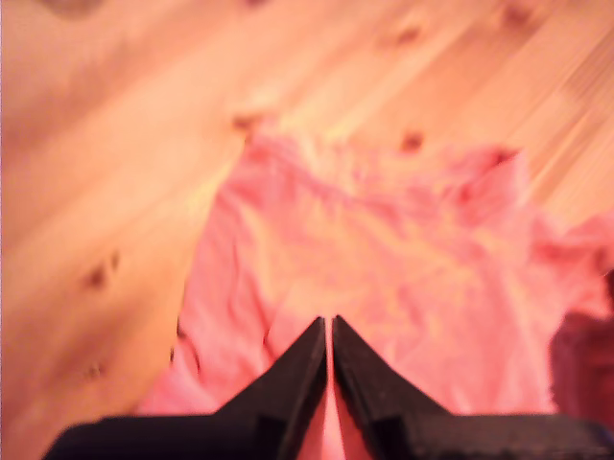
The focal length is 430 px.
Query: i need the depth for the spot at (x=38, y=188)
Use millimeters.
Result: 290 millimeters
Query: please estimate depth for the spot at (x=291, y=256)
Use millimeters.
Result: 286 millimeters
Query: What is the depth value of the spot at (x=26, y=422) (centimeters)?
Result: 23.5 centimeters
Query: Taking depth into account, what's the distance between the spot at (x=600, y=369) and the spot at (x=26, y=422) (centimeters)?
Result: 33.6 centimeters
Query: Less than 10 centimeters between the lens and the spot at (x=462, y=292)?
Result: No
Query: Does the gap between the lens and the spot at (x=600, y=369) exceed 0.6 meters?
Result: No
